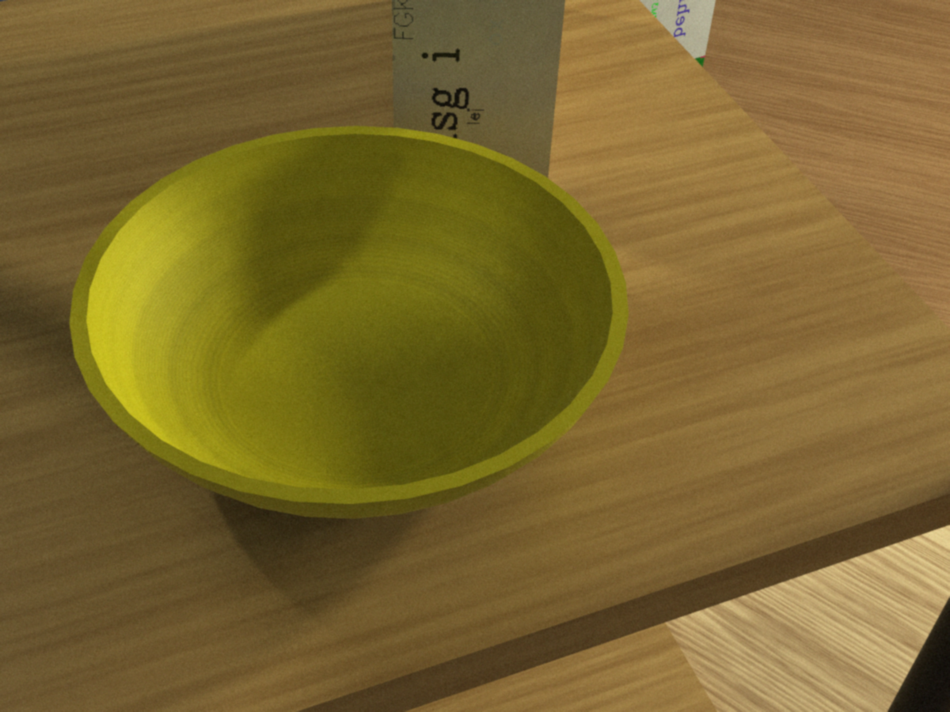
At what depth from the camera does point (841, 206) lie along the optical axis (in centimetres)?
67.7

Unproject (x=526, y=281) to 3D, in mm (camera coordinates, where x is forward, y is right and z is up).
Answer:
(263, 11, 16)

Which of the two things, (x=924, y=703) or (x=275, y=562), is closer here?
(x=275, y=562)

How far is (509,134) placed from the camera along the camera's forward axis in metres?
0.295

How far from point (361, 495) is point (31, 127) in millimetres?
167

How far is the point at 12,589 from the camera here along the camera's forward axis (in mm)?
219

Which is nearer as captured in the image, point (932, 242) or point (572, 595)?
point (572, 595)

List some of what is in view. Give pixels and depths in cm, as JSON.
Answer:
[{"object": "bowl", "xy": [349, 320], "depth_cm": 26.4}]

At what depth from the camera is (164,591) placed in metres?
0.219

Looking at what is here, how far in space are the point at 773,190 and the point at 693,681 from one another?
216 mm

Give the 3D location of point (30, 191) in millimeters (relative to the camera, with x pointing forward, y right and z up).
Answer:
(297, -106, 39)

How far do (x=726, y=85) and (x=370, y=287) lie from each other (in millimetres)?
538

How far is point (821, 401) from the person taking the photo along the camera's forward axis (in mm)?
258

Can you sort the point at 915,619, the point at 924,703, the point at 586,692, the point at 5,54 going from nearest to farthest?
the point at 924,703
the point at 5,54
the point at 586,692
the point at 915,619

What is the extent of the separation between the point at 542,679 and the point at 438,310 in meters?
0.227

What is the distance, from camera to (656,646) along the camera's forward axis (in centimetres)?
46.3

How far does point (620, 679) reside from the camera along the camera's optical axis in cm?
45.3

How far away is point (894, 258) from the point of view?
25.50 inches
